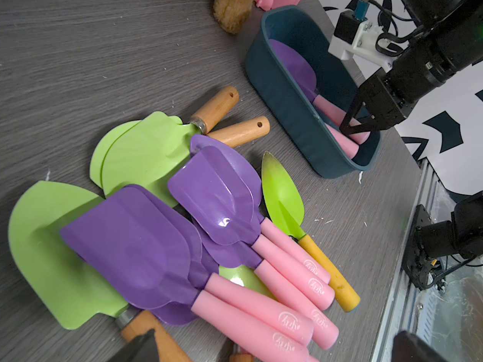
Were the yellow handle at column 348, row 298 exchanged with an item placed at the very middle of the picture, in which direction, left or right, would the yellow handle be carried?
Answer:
Left.
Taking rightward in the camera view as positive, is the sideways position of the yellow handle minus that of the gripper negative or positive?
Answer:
Positive.
